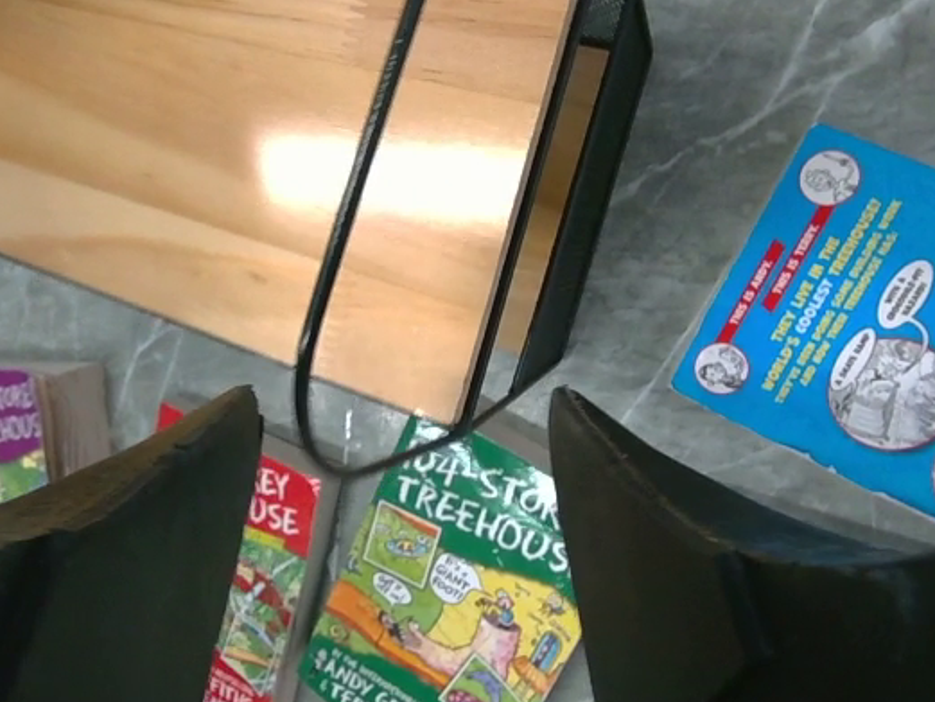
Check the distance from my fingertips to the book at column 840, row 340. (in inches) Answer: 9.2 inches, roughly.
